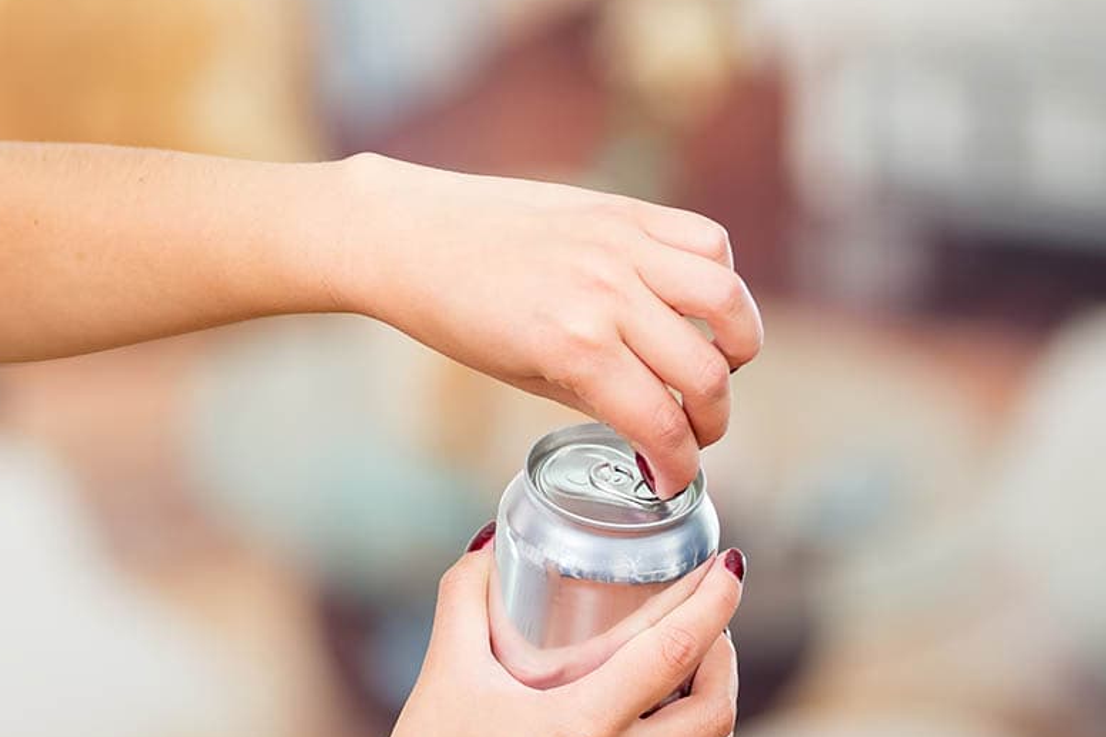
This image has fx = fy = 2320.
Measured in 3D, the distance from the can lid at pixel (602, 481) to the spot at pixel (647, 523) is 2.9 cm.
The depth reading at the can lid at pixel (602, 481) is 72.5 cm.
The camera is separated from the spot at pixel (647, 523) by 70.2 cm.
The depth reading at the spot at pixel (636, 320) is 67.7 cm.
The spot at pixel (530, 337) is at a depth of 68.8 cm.
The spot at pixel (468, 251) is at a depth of 70.1 cm.
